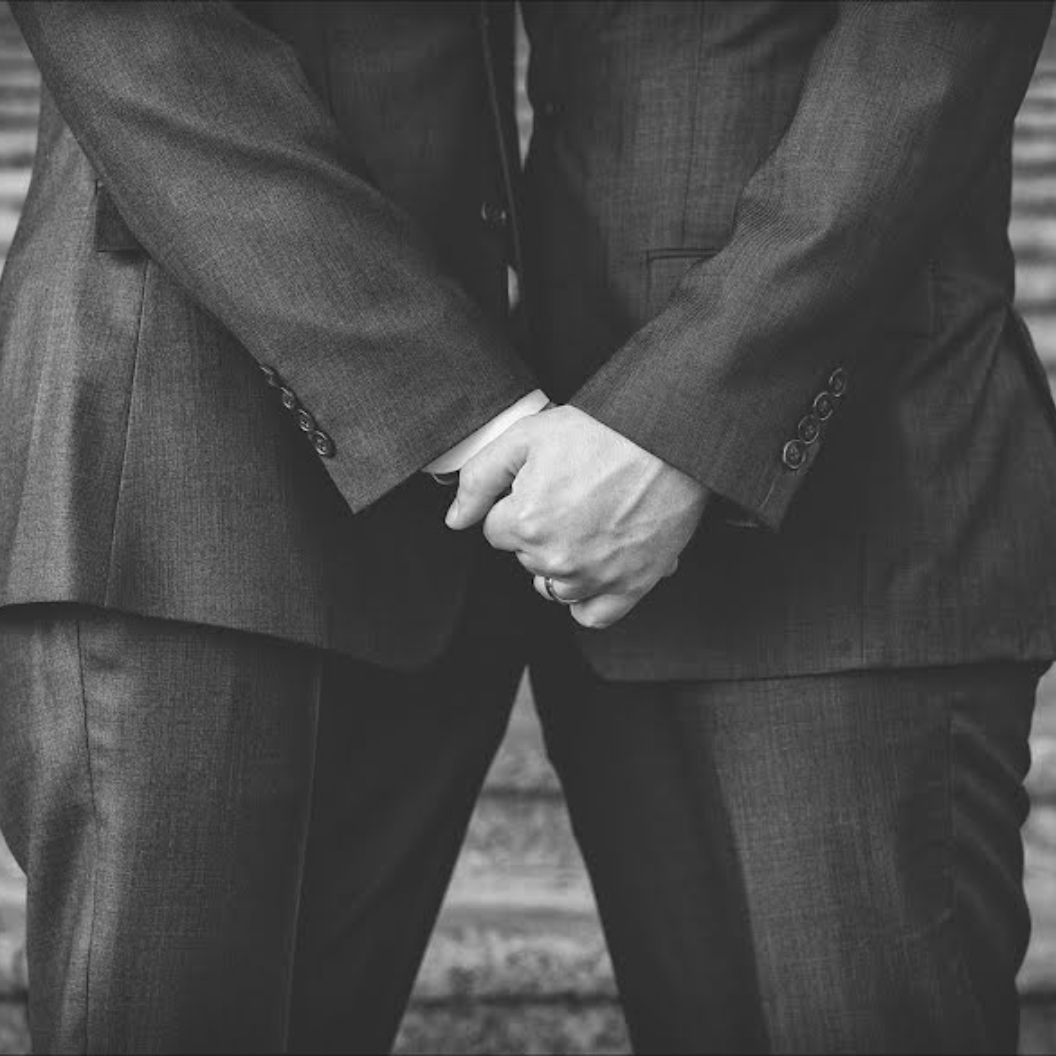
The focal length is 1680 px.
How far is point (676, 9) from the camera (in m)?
1.01
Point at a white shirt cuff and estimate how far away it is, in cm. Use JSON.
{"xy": [487, 433], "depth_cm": 96.7}
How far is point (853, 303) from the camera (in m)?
0.95
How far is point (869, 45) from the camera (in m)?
0.96
